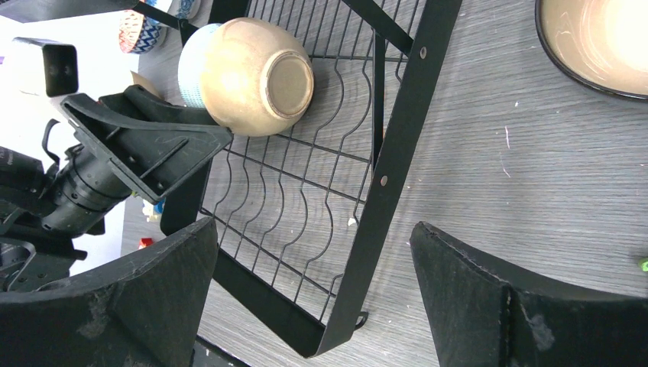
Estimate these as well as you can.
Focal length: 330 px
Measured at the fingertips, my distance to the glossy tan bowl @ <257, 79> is 17.3 centimetres.
